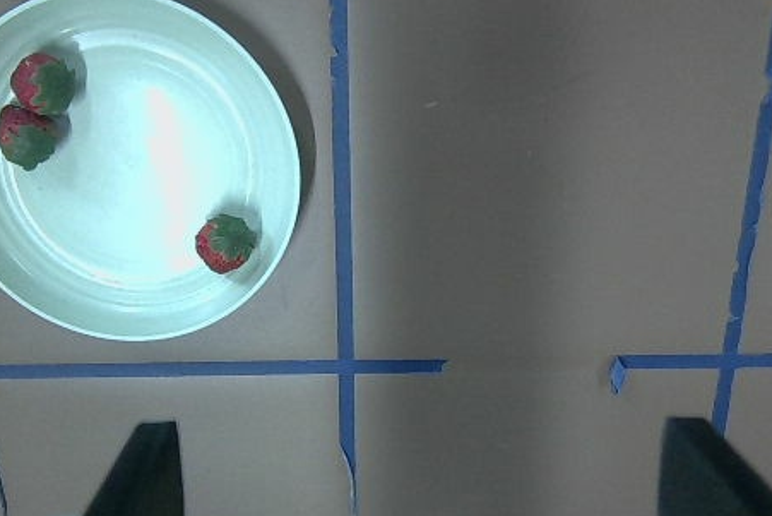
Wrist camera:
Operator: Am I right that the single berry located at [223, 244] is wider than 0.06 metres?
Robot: No.
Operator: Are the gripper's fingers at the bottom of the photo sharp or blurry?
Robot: Blurry
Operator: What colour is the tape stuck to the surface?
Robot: Blue
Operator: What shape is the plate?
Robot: The plate is round.
